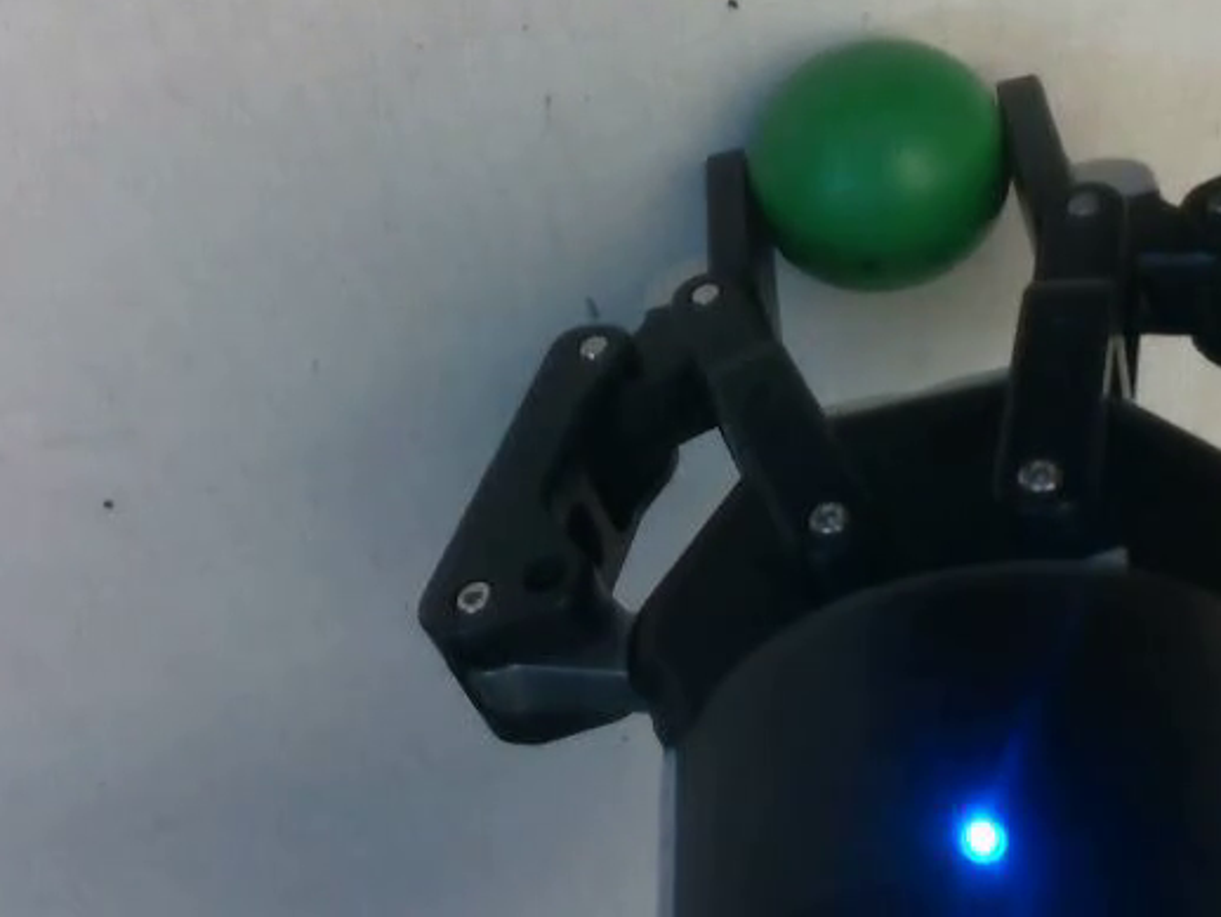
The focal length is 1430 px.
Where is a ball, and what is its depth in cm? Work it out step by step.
Location: (873, 161)
Endpoints: (882, 38), (882, 288)
Apparent size = 288 - 38 = 250 px
Actual size ≈ 4.1 cm
Depth = focal length * actual size / apparent size = 1430 * 4.1 / 250 = 23.5 cm
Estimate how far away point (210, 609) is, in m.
0.324
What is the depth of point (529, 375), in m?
0.290
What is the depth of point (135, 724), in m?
0.345
